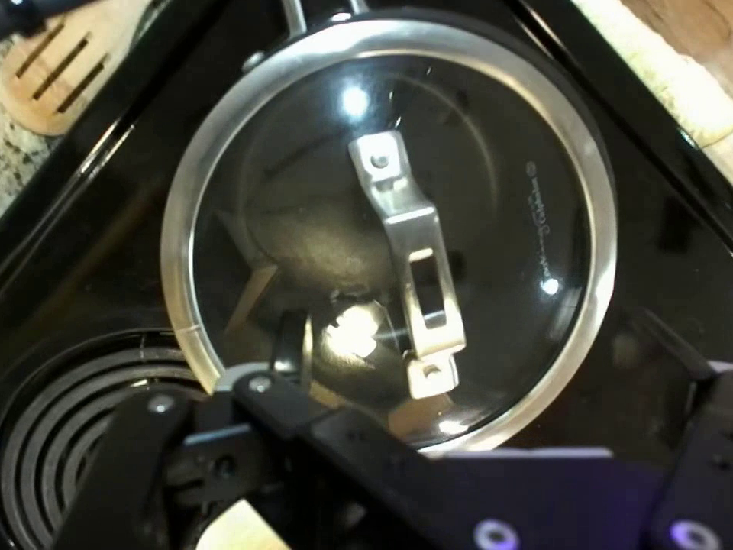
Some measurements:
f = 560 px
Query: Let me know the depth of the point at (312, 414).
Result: Around 104 millimeters
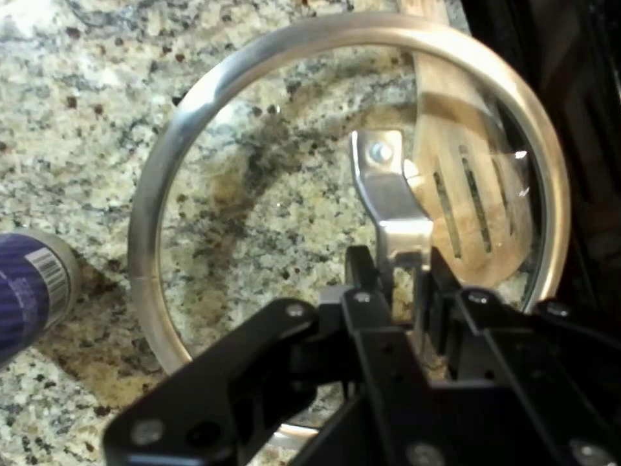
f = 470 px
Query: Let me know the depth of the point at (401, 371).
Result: Around 92 millimeters
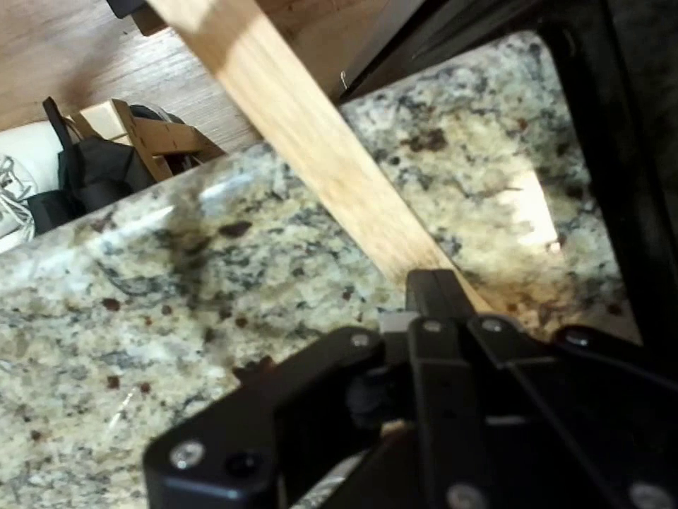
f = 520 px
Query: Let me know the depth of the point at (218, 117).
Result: Around 1023 millimeters
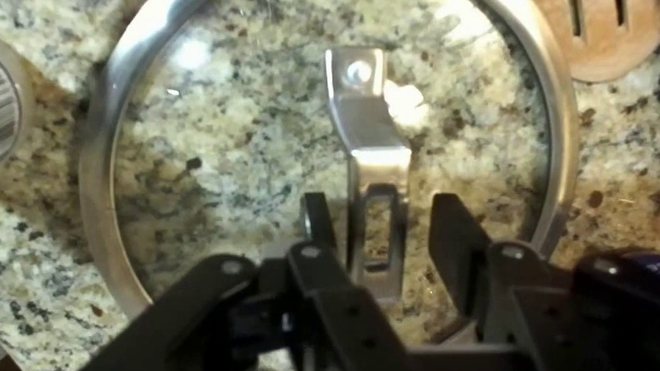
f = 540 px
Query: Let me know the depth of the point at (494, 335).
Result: Around 131 millimeters
